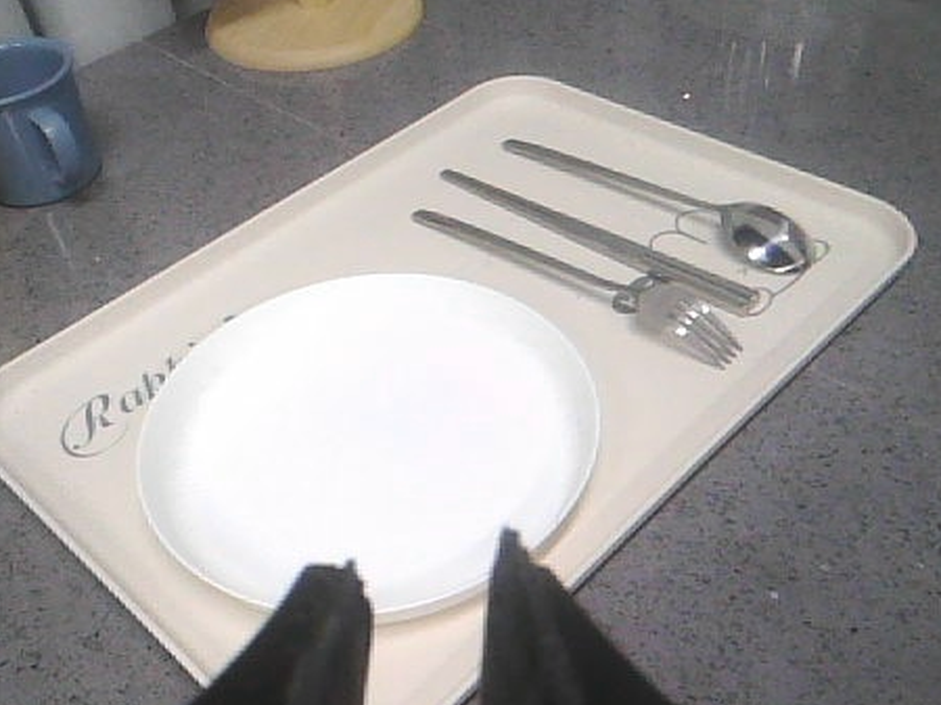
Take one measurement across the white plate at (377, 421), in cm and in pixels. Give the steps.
Physical size: about 18.4 cm
Edges: (139, 447), (594, 447)
Apparent size = 594 - 139 = 455 px
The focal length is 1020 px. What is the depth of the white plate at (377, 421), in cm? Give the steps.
Depth = focal length * physical size / apparent size = 1020 * 18.4 / 455 = 41.2 cm
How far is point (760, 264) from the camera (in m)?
0.48
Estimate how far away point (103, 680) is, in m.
0.36
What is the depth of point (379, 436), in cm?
42.6
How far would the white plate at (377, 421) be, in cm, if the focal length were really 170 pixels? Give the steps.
Depth = focal length * physical size / apparent size = 170 * 18.4 / 455 = 6.9 cm
